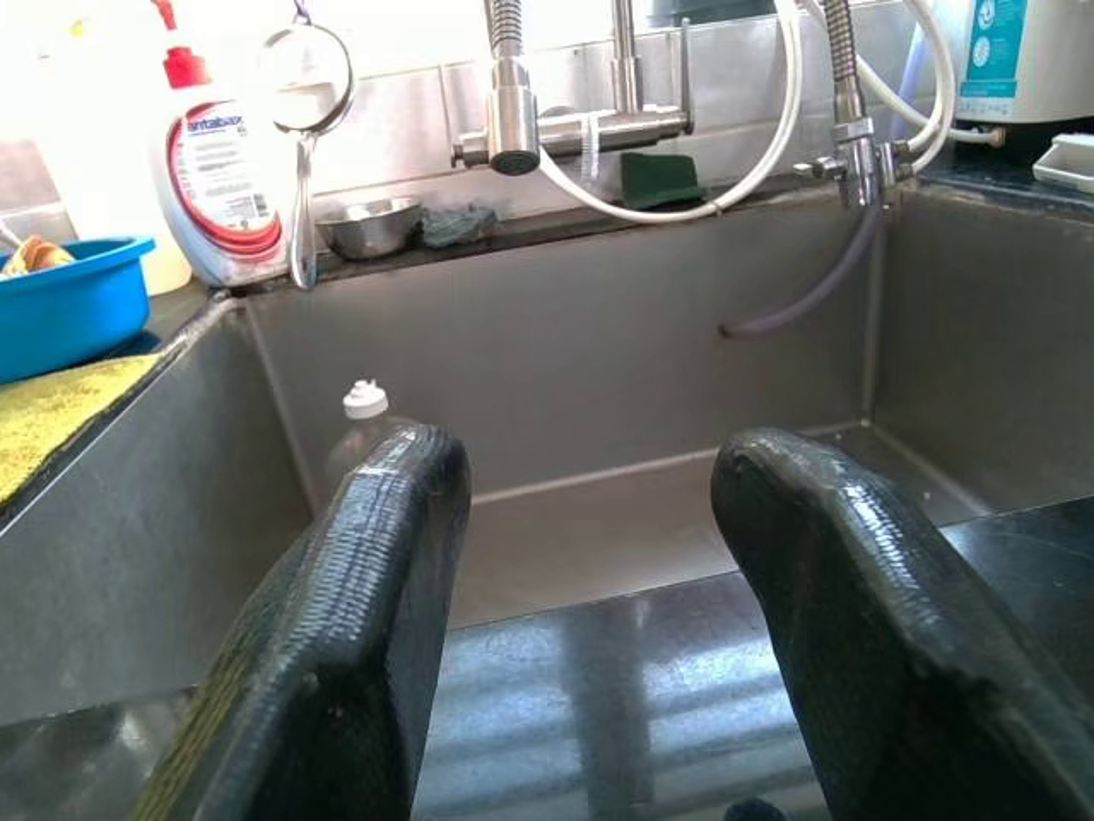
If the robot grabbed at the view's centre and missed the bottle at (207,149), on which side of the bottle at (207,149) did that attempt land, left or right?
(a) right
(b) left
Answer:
a
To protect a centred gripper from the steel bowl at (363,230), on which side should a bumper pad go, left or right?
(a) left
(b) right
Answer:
a
